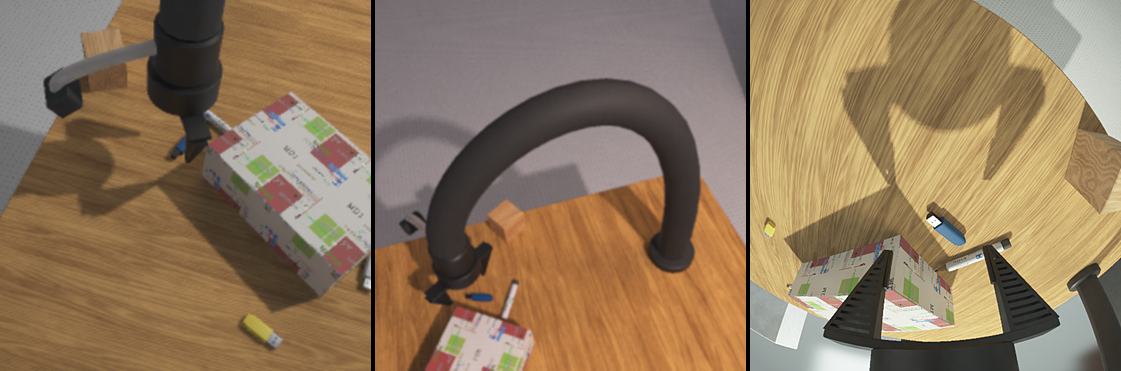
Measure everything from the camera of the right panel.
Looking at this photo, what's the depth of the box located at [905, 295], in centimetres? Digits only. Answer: 13.6
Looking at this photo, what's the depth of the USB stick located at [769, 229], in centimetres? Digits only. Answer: 17.1
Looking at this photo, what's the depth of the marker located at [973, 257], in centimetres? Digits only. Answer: 19.1
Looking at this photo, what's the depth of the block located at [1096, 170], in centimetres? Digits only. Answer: 10.5
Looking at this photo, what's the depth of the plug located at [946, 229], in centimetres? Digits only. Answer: 16.2
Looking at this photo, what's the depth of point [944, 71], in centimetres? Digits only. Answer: 10.4
